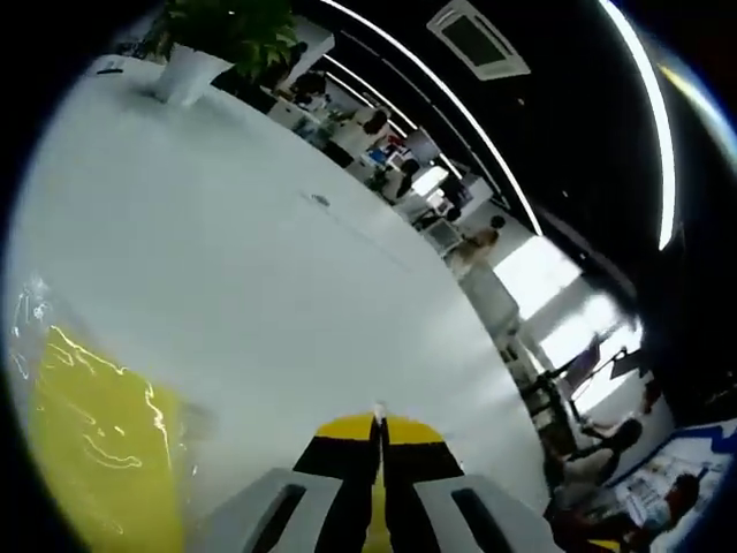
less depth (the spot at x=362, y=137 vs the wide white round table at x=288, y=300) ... The wide white round table at x=288, y=300.
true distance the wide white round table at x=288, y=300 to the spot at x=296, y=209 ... 19 cm.
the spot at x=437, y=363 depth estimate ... 34 cm.
